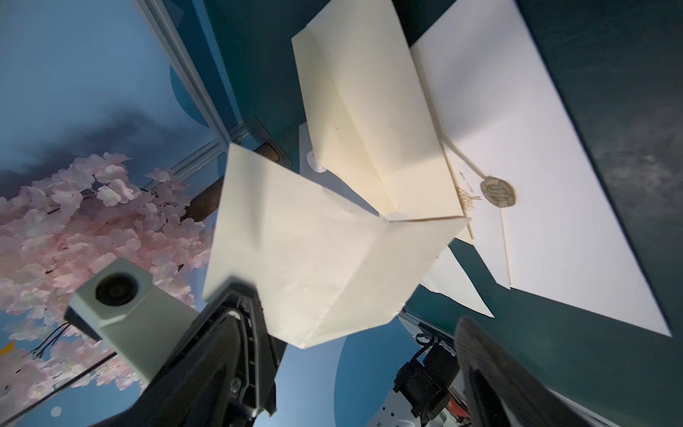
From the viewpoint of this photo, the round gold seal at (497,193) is seventeen centimetres away.
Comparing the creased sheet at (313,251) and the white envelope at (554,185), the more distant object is the white envelope.
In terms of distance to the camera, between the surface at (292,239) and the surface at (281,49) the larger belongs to the surface at (281,49).
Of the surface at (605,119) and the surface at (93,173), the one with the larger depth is the surface at (93,173).
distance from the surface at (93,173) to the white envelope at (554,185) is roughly sixty-four centimetres
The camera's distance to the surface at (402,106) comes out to nineteen centimetres.
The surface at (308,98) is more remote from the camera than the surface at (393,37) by eight centimetres.
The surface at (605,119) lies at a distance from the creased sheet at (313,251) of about fourteen centimetres.
